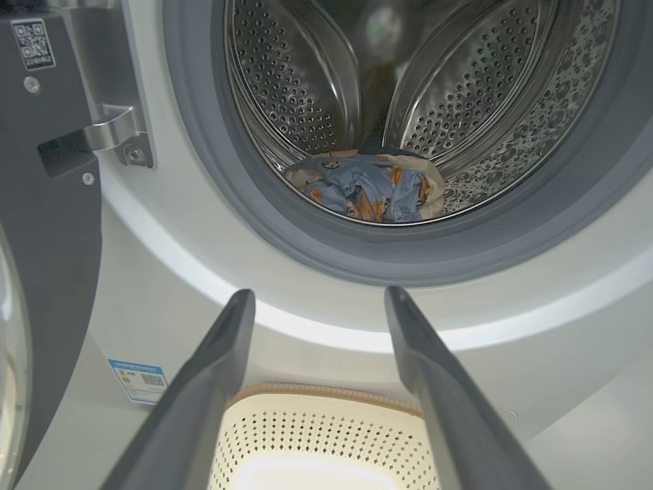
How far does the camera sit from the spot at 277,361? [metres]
Roughly 0.340 m.
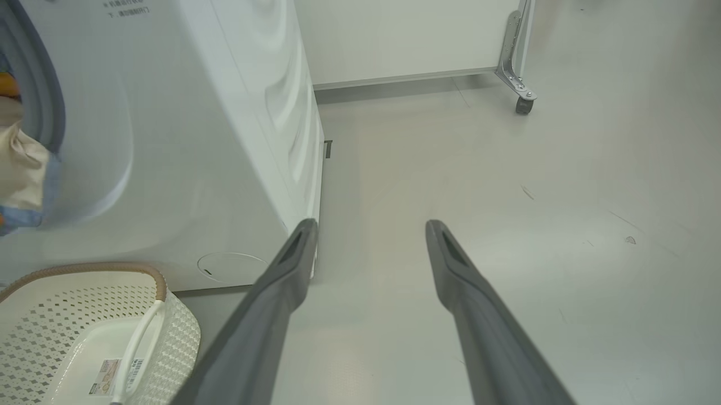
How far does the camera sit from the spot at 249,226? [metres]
Roughly 0.347 m.
